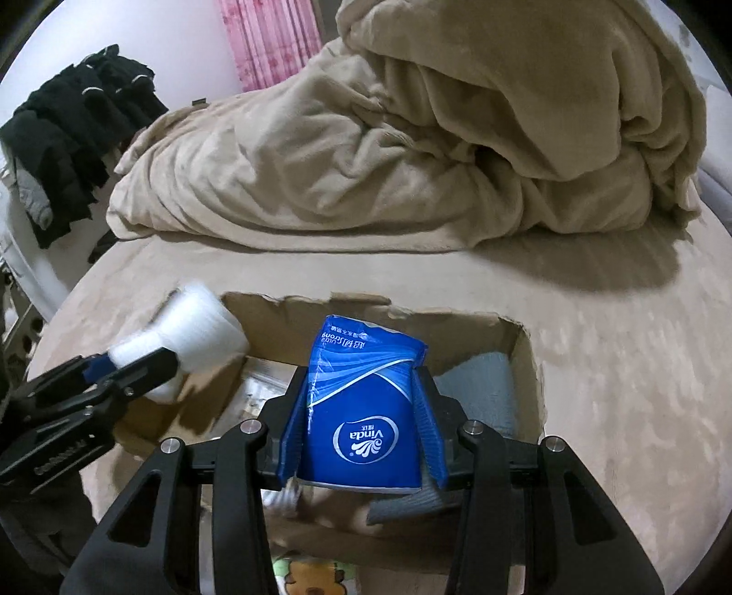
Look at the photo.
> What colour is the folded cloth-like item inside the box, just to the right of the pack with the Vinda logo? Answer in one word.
Grey
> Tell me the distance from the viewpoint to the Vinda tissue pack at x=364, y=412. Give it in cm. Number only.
10.4
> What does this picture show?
A black gripper holds a blue Vinda tissue pack over an open cardboard box, with another gripper holding a white roll at the left and a rumpled beige blanket behind.
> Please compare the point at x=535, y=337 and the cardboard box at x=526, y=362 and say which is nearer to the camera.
cardboard box at x=526, y=362
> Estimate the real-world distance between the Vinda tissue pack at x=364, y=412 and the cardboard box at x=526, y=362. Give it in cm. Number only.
8.5
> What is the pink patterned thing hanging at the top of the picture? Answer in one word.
Curtain
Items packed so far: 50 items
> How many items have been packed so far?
50 items have been packed so far.
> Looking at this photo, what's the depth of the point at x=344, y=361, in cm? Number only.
11.8
